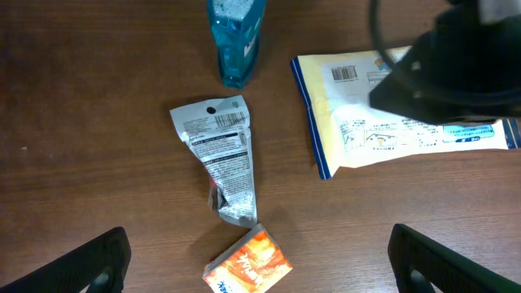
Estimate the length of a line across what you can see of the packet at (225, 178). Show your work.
Physical size ≈ 13.3 cm
Edge pixels: (206, 100), (237, 225)
Size in the image = √((237 - 206)² + (225 - 100)²) = 129 px
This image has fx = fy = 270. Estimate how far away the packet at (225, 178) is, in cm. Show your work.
Depth = focal length × physical size / size in the image = 270 × 13.3 / 129 = 27.8 cm
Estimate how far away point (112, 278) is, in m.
0.09
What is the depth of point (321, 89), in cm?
27.7
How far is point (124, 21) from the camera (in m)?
0.29
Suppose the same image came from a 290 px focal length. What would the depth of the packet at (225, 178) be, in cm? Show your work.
Depth = focal length × physical size / size in the image = 290 × 13.3 / 129 = 29.9 cm
